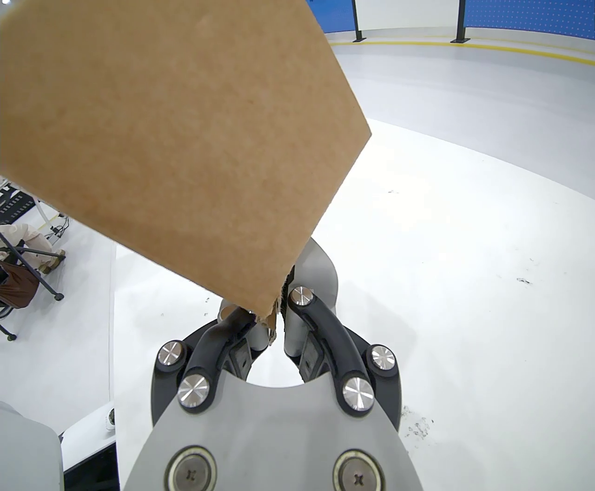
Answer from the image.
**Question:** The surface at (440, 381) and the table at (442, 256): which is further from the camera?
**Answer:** The table at (442, 256).

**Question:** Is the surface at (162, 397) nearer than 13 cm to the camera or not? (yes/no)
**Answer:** Yes.

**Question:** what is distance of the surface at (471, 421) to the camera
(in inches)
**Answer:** 6.2 in.

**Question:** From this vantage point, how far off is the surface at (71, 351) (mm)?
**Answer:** 1283 mm.

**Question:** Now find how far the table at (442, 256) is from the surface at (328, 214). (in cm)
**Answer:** 15.4 cm.

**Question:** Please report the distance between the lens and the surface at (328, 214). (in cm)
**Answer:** 32.7 cm.

